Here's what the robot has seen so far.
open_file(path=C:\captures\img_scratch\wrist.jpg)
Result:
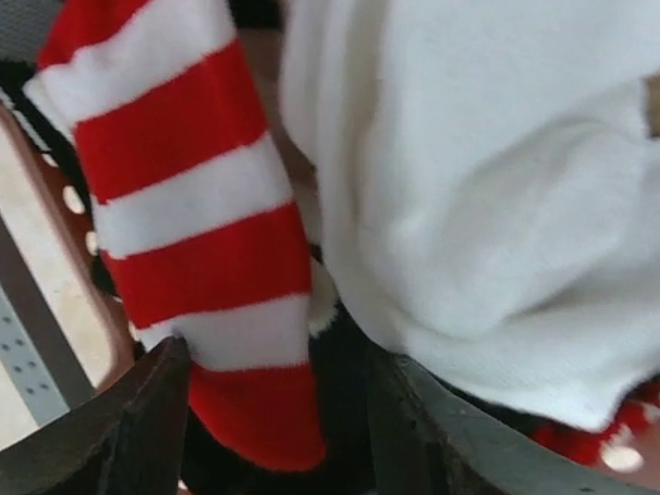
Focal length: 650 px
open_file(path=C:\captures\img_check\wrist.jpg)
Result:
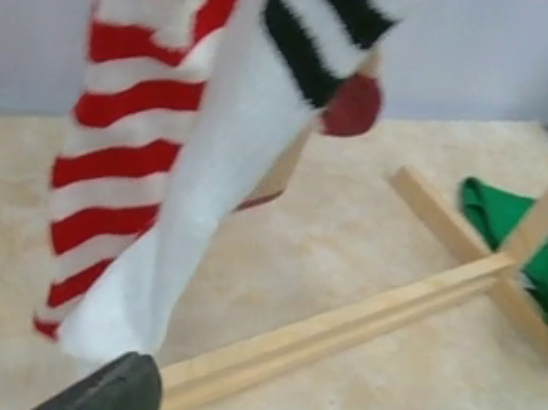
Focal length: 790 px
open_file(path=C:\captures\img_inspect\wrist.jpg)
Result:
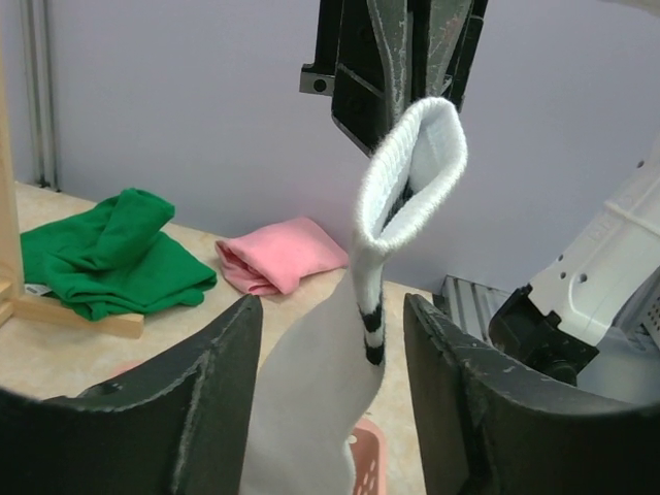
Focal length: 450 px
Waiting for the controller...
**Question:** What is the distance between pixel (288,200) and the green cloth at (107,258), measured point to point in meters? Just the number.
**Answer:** 0.328

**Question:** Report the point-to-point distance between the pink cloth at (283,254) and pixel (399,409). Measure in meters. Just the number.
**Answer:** 0.260

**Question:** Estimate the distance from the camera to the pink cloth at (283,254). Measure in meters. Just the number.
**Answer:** 0.621

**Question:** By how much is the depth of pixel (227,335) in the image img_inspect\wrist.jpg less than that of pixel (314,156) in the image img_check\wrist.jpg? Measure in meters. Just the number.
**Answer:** 0.625

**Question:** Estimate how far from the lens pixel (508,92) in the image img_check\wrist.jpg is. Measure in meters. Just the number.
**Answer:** 0.918

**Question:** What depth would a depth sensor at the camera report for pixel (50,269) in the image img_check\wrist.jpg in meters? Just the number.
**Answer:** 0.527

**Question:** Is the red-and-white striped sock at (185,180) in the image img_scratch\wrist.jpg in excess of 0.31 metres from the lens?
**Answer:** No.

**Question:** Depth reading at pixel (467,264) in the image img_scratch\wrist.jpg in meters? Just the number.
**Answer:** 0.116

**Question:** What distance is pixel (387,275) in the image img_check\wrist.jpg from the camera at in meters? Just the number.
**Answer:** 0.642

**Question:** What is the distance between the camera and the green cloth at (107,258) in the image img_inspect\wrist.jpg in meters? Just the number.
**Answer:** 0.497

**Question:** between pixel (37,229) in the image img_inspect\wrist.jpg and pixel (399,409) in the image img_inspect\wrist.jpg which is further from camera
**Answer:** pixel (37,229) in the image img_inspect\wrist.jpg

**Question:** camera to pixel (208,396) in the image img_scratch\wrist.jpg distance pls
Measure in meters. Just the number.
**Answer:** 0.138

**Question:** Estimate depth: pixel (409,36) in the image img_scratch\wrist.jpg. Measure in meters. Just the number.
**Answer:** 0.096

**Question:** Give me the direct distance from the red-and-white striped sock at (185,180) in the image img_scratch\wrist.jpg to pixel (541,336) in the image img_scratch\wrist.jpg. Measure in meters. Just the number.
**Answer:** 0.077

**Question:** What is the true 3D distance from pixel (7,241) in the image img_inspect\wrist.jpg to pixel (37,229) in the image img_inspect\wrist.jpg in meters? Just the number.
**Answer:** 0.183

